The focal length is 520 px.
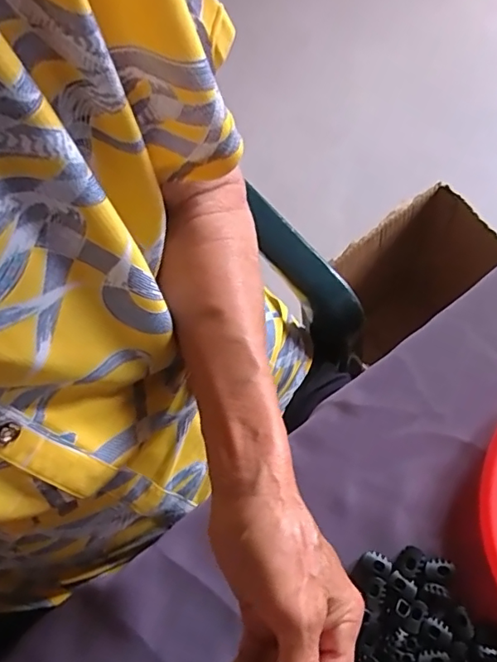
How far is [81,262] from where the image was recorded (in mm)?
256

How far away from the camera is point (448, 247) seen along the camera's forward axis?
759mm

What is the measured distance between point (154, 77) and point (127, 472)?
9.14 inches

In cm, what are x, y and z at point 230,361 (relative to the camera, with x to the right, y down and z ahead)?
(-0.7, 2.0, 29.6)

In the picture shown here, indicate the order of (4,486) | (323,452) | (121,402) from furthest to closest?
(323,452)
(121,402)
(4,486)

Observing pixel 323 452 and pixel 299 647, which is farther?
pixel 323 452

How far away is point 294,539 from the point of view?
236mm

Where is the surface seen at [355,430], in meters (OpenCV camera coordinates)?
(0.083, 0.078, 0.380)

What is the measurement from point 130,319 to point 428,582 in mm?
258

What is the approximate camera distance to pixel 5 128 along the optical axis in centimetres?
20.0

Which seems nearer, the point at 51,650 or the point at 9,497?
the point at 9,497

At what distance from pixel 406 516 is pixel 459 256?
0.51 metres

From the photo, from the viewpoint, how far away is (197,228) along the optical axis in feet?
1.06

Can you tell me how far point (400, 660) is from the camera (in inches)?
12.20

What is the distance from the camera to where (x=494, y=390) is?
374mm

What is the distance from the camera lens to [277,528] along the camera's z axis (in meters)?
0.24

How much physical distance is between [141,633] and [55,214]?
278mm

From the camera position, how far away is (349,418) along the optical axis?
0.38m

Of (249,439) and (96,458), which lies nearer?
(249,439)

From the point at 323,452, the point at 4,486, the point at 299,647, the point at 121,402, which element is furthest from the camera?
the point at 323,452

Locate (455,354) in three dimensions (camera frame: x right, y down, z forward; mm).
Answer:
(166, 21, 394)

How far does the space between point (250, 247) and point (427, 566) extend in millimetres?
247

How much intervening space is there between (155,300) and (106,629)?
0.23 metres
